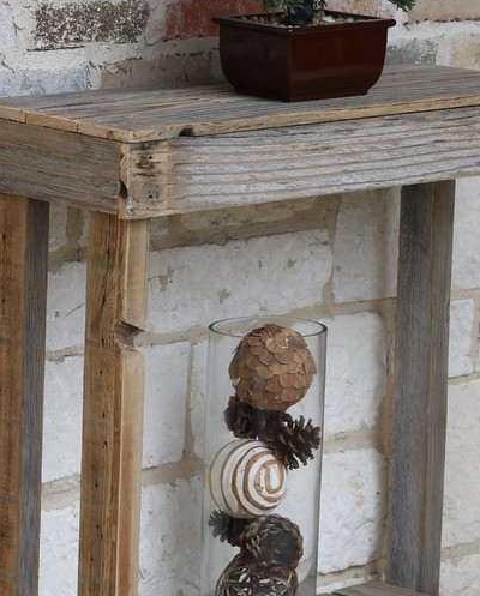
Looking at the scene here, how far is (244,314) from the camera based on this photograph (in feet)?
18.0

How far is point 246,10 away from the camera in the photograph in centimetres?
533

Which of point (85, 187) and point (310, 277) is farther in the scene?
point (310, 277)

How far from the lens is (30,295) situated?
4.81 m

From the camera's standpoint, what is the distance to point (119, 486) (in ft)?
15.0

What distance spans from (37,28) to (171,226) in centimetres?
48

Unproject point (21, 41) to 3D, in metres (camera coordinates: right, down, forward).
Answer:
(-0.32, -0.37, 4.91)

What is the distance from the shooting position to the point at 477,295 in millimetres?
5969

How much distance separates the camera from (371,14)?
18.3 ft

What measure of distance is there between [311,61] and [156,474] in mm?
875

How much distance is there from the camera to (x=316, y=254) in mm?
5614

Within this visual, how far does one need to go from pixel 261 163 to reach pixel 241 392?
50cm

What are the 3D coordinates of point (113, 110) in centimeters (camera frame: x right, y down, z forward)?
(-17, -26, 467)

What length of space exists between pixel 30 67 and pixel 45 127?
36 cm

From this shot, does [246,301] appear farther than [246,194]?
Yes

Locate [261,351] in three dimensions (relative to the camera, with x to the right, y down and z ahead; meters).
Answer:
(0.03, 0.08, 4.98)

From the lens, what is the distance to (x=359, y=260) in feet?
18.8

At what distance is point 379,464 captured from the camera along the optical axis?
19.2 feet

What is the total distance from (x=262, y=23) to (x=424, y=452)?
1.16 m

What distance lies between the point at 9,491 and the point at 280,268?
33.4 inches

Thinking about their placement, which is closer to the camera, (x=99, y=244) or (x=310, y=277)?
(x=99, y=244)
